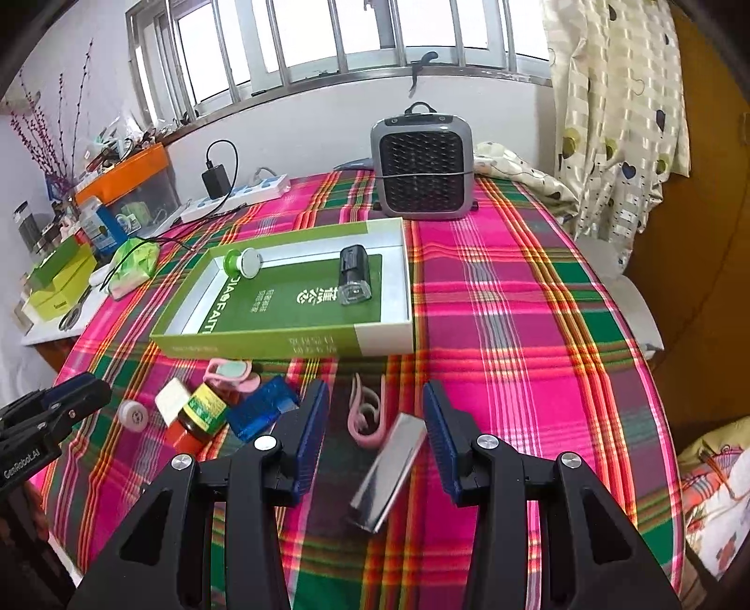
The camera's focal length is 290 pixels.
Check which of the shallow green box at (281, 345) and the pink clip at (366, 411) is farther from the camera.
shallow green box

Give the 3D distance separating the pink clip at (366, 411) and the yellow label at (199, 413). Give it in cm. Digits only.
11.2

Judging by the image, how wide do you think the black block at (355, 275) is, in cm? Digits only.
2.6

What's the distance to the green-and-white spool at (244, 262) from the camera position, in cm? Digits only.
28.9

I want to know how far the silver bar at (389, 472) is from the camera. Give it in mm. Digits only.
142

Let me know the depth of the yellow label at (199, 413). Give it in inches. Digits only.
6.3

